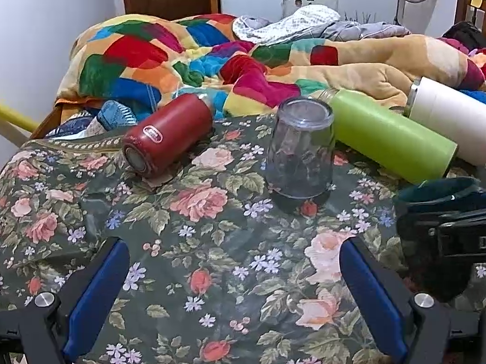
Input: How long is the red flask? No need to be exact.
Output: about 12 cm
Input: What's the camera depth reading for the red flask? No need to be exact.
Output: about 29 cm
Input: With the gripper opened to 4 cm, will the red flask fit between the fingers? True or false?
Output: false
